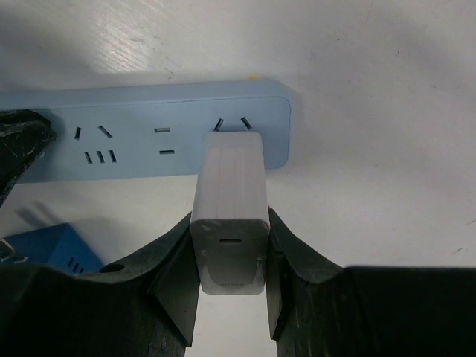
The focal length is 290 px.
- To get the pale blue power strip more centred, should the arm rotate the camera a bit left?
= yes
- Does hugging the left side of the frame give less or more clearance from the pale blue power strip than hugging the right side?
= less
